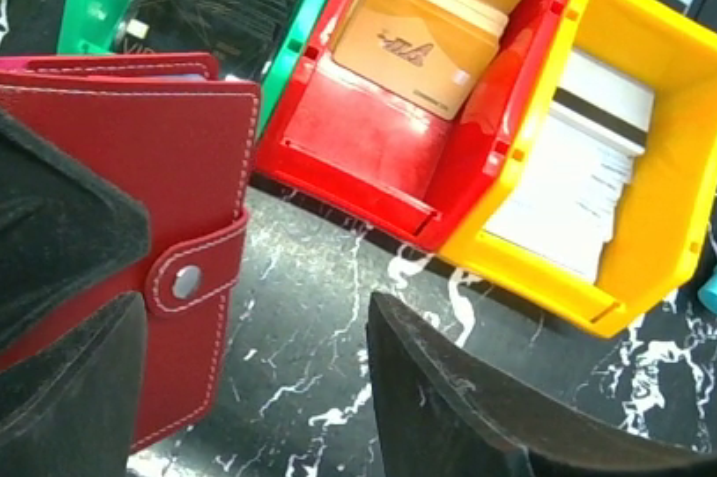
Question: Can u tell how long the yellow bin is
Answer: 0.184 meters

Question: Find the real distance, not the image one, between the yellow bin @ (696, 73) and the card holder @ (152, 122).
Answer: 0.390 meters

